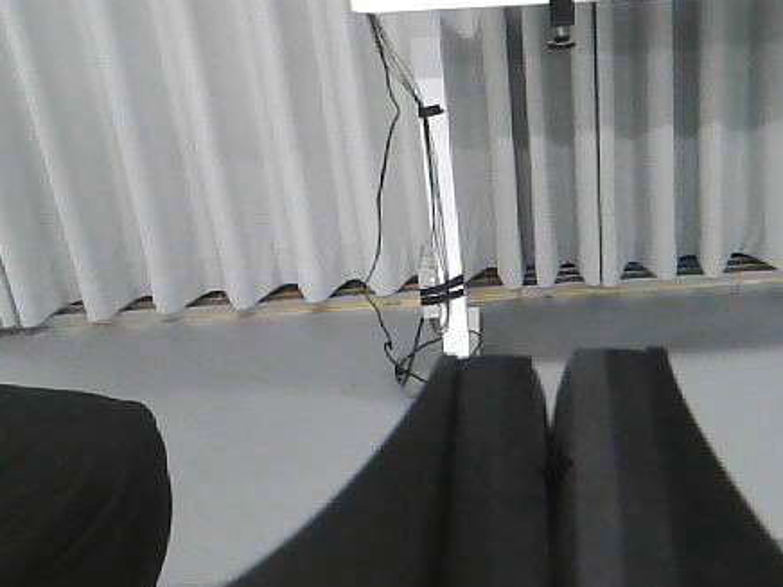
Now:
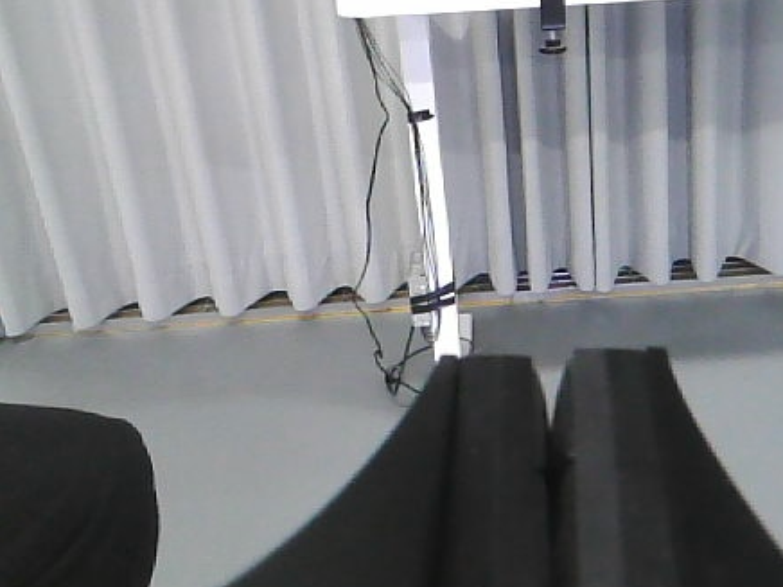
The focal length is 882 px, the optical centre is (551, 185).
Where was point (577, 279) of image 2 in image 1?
[584, 274]
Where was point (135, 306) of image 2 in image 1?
[149, 298]
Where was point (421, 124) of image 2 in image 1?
[431, 119]
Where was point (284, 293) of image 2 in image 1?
[295, 286]
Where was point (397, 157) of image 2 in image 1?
[408, 152]
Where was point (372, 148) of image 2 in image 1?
[383, 143]
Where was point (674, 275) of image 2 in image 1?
[680, 270]
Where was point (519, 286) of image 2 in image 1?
[527, 280]
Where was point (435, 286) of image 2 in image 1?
[444, 278]
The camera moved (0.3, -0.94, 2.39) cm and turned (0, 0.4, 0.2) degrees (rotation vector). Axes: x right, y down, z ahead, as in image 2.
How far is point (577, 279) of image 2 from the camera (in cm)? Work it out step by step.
Match in image 1: (584, 274)
Lens distortion: small
Without the rotation = (584, 274) rotated by (0, -0.4, -0.2) degrees = (578, 274)
Shift in y = 274 − 279 = -5 px, too small to triangulate
Estimated depth ≈ 200.9 cm
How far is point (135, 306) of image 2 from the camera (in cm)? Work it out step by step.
Match in image 1: (149, 298)
Lens distortion: small
Without the rotation = (149, 298) rotated by (0, -0.4, -0.2) degrees = (142, 300)
Shift in x = 142 − 135 = 7 px, too small to triangulate
Estimated depth ≈ 200.9 cm
